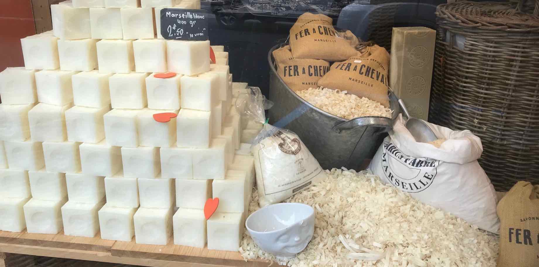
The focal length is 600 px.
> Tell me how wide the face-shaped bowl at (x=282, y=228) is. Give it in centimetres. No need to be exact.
14cm
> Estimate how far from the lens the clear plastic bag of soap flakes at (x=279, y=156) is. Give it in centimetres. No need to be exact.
140cm
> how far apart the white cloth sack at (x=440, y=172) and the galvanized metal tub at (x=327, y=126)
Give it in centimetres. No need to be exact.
28cm
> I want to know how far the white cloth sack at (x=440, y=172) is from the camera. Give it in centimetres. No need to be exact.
136cm
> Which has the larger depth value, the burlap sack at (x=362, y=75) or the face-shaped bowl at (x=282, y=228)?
the burlap sack
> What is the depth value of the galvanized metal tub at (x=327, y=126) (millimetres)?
1439mm
